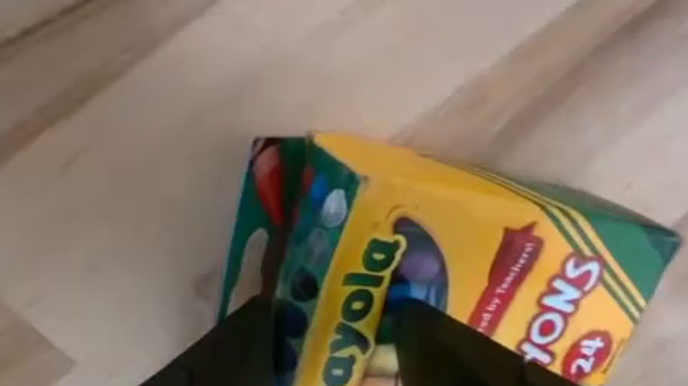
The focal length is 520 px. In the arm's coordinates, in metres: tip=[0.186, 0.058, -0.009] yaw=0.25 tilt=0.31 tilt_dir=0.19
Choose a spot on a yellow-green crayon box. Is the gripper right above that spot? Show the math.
Yellow-green crayon box: at (461, 301)
Where the gripper would land: (337, 323)
Gap right in the picture: about 0.022 m
Gap up in the picture: about 0.008 m
Picture right, in the arm's axes = (cos(yaw), sin(yaw)) = (cos(0.25), sin(0.25)) = (0.969, 0.247)
Picture up, in the arm's axes = (-sin(yaw), cos(yaw)) = (-0.247, 0.969)
Move = gap right * picture right + gap up * picture up = 0.022 * (0.969, 0.247) + 0.008 * (-0.247, 0.969) = (0.019, 0.013) m
Target = tip + move = (0.186, 0.058) + (0.019, 0.013) = (0.205, 0.071) m
Length of the move = sqrt(0.019^2 + 0.013^2) = 0.023 m
Lined up (within 0.02 m)? 0.023 >= 0.02, so no
